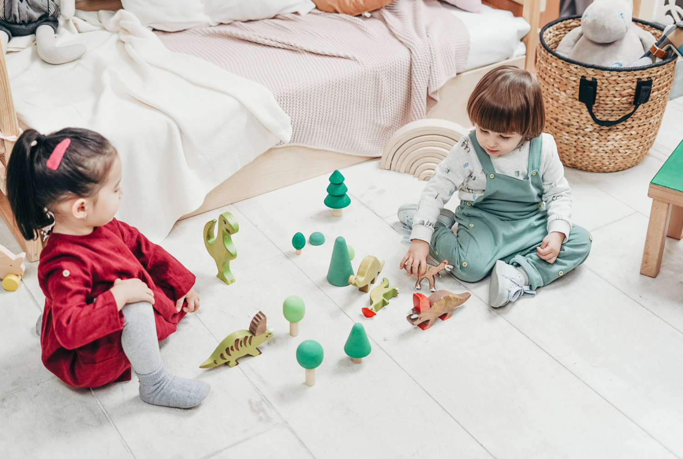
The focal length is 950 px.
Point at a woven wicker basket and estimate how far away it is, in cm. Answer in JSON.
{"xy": [606, 104], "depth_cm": 277.9}
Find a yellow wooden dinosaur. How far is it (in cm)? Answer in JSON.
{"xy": [222, 244], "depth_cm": 237.9}
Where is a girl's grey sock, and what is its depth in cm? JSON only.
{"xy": [152, 363], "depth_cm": 206.0}
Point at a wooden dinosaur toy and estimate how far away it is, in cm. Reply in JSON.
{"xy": [240, 344], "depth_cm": 216.5}
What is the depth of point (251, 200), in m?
2.793
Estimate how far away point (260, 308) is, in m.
2.353
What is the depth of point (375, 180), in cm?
289.2
